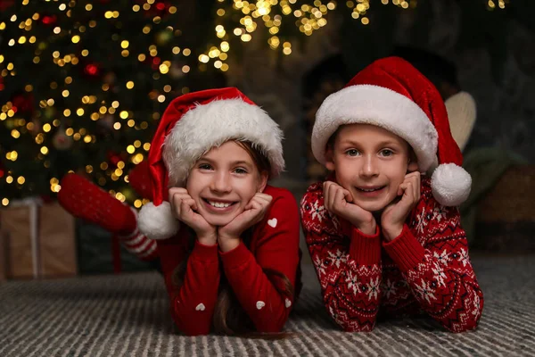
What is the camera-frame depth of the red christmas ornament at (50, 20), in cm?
231.8
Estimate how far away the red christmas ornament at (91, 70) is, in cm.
245.7
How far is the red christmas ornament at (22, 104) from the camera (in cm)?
245.3
